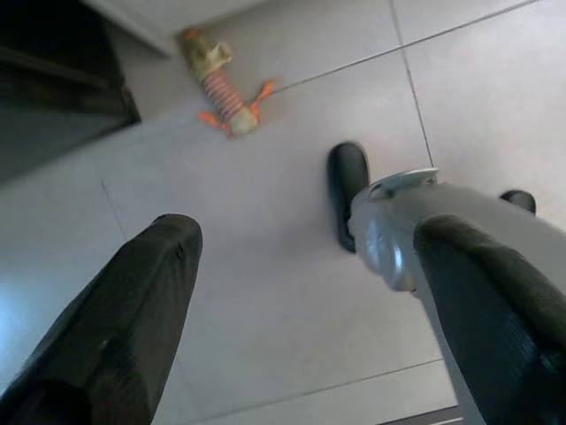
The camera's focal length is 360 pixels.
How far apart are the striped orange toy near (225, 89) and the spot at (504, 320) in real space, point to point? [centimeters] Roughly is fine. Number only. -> 56
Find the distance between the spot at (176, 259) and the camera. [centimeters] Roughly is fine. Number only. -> 8
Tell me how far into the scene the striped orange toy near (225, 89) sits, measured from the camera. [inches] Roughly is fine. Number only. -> 22
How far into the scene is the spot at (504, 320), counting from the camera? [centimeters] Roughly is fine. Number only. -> 7
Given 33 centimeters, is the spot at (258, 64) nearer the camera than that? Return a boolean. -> false
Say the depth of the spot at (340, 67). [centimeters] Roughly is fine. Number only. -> 58
